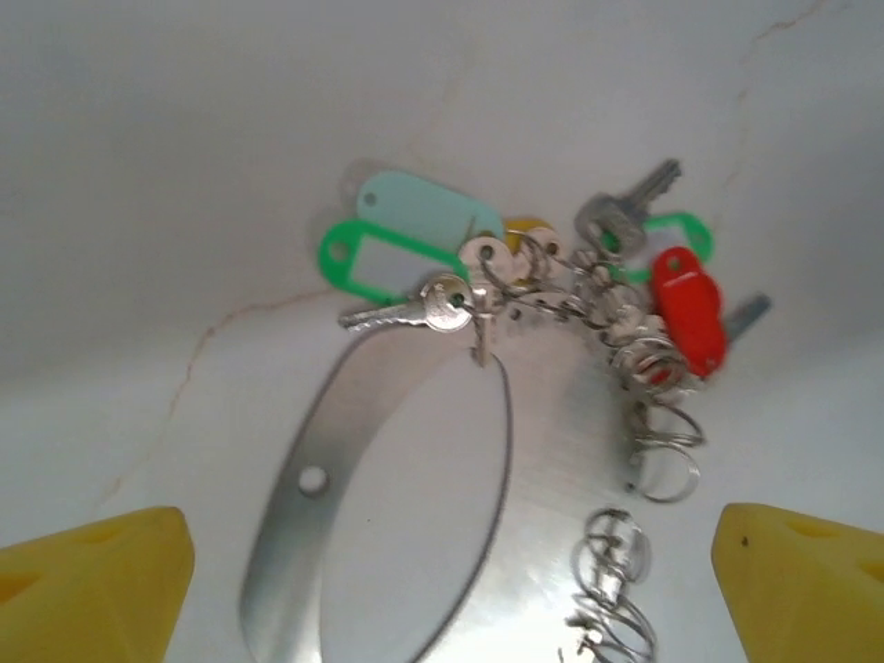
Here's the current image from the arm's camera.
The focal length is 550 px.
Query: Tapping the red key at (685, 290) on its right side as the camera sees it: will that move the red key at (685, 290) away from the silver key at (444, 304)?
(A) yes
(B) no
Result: (B) no
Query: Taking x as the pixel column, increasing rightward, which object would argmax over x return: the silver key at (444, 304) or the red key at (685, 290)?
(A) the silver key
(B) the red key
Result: (B) the red key
